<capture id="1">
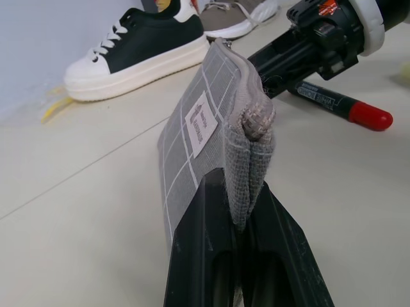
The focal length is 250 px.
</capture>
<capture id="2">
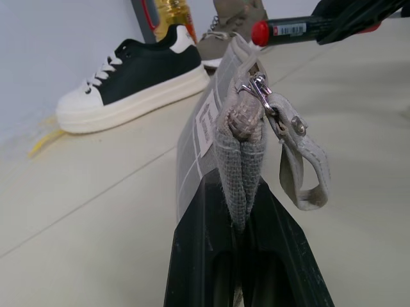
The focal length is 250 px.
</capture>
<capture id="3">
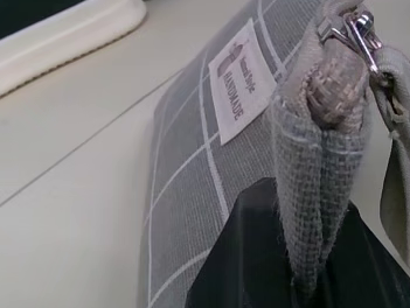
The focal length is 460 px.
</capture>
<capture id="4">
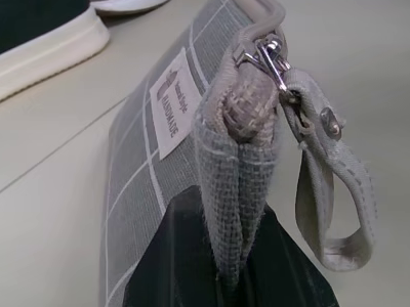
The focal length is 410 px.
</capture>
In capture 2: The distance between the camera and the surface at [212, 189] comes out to 3 in.
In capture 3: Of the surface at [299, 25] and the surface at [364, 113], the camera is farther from the surface at [299, 25].
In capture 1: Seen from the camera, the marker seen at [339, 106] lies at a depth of 9 in.
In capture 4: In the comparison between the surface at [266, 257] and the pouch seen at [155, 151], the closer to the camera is the surface at [266, 257].
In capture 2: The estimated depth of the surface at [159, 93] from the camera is 16 in.
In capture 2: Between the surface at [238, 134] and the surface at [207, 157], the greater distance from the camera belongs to the surface at [207, 157].
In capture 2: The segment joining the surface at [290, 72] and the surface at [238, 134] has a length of 16 in.
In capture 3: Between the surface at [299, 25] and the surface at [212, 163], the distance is 2 in.
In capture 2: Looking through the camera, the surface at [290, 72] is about 16 in away.
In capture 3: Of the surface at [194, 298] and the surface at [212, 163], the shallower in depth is the surface at [194, 298].
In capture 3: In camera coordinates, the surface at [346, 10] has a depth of 3 in.
